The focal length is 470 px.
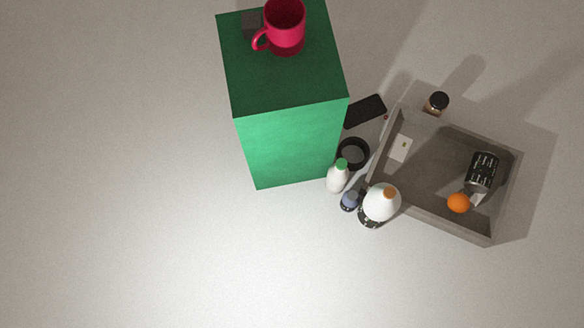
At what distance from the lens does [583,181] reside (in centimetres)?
144.9

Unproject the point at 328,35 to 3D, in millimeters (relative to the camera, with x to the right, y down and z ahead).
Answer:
(73, -260, 954)

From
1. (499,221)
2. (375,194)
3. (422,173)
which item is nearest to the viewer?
(375,194)

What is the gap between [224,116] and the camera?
152.1 centimetres

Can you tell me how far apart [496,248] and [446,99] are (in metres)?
0.466

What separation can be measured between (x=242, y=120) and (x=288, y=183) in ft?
1.816

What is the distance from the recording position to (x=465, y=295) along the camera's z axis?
1.353 meters

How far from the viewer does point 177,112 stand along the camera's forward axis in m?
1.526

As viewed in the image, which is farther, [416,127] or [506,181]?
[416,127]

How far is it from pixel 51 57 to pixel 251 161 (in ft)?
2.935

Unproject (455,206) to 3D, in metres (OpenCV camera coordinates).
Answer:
(0.476, 0.124, 1.372)

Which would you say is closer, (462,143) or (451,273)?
(451,273)

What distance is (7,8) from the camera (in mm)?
1647

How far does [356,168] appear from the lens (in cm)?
143.2

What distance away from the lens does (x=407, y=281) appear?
136.6cm

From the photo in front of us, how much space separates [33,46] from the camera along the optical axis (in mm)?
1602

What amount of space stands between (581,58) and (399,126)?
0.665 m
